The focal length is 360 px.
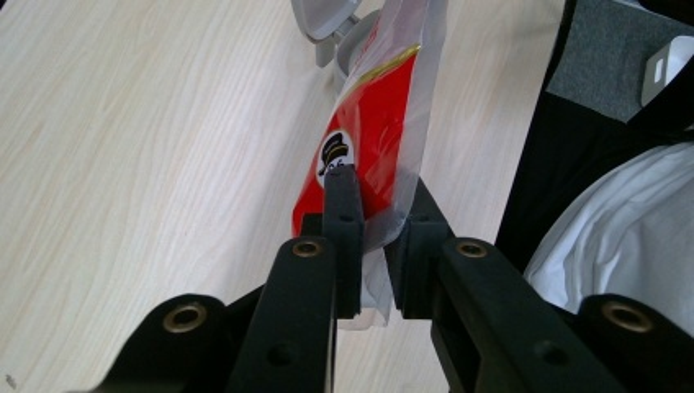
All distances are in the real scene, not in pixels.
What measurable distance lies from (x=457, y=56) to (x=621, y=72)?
96.3cm

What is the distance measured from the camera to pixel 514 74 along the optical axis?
14.99 inches

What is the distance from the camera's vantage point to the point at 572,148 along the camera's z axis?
1.448ft

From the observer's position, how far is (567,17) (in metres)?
0.40

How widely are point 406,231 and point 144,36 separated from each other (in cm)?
42.9

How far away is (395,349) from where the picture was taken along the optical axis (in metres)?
0.33

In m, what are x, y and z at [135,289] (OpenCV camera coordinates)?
(-0.204, 0.089, 0.340)

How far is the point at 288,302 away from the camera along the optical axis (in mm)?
62

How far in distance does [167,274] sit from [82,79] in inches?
9.25

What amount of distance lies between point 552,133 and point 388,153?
1.430ft

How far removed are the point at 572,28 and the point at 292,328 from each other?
1.32 meters

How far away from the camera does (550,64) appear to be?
1.384 ft

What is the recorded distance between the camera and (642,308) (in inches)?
2.43

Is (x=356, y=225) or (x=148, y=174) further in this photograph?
(x=148, y=174)

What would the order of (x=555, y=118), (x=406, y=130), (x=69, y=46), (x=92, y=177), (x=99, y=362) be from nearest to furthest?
(x=406, y=130) < (x=99, y=362) < (x=92, y=177) < (x=69, y=46) < (x=555, y=118)

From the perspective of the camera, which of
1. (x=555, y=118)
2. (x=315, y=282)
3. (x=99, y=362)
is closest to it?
(x=315, y=282)

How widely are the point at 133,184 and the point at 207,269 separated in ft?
0.39

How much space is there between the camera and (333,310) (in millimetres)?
63

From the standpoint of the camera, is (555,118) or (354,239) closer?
(354,239)

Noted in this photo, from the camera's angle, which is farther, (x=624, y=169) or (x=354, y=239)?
(x=624, y=169)

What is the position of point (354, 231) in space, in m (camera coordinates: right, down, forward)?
(0.002, 0.008, 0.086)

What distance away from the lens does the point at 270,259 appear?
345mm

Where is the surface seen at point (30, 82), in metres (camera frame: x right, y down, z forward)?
(-0.342, -0.123, 0.381)
